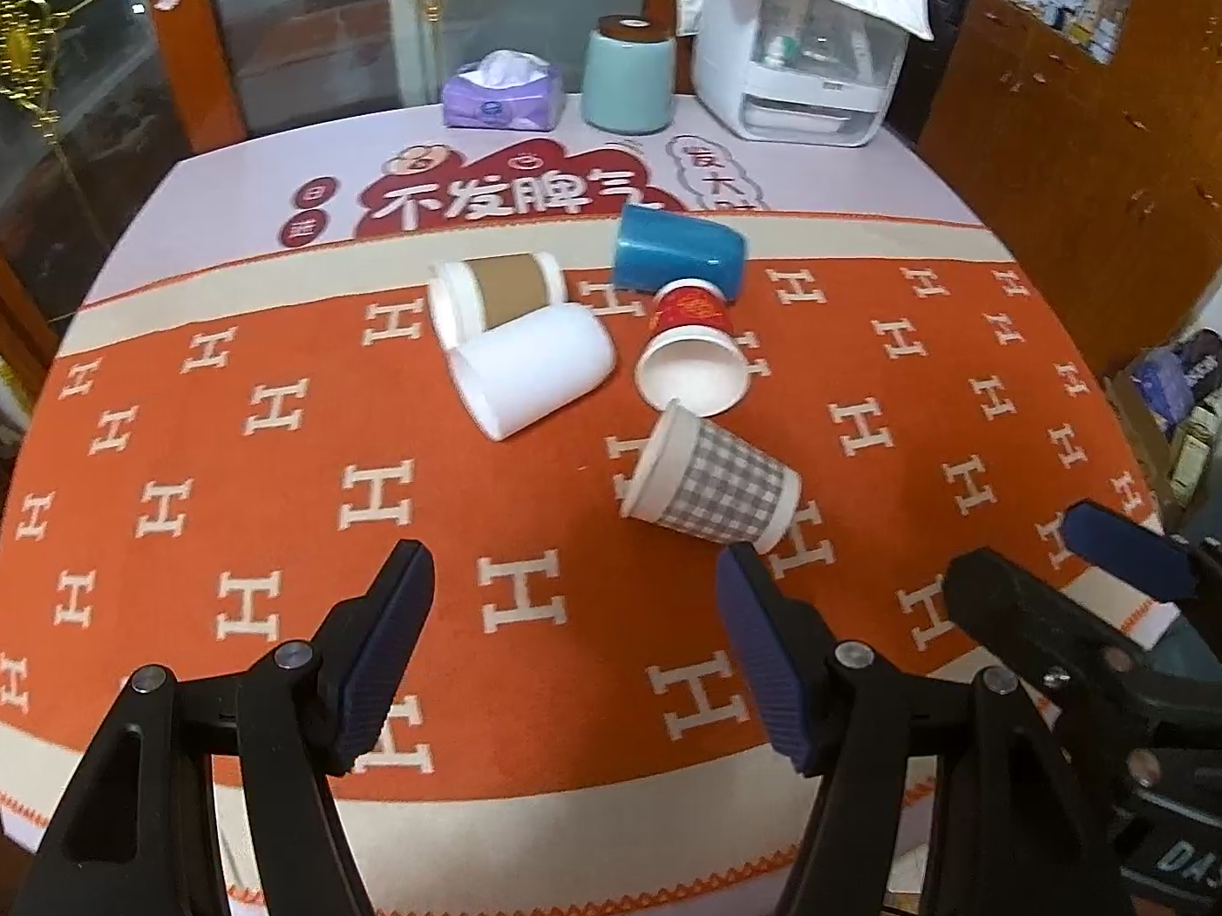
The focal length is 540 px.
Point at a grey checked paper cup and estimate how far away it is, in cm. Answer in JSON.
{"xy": [713, 486], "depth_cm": 27.5}
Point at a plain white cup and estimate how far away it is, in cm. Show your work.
Position in the image: (534, 373)
Endpoints: (464, 401), (603, 326)
Apparent span = √((603 - 464)² + (401 - 326)²) = 158 px
Actual span ≈ 10.5 cm
Depth = focal length × actual span / apparent span = 540 × 10.5 / 158 = 35.9 cm
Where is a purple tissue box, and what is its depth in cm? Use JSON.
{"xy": [503, 99], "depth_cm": 56.3}
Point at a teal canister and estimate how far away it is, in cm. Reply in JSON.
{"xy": [628, 73], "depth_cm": 53.4}
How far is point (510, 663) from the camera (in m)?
0.271
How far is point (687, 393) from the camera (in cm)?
36.2
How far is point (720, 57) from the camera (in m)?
0.561
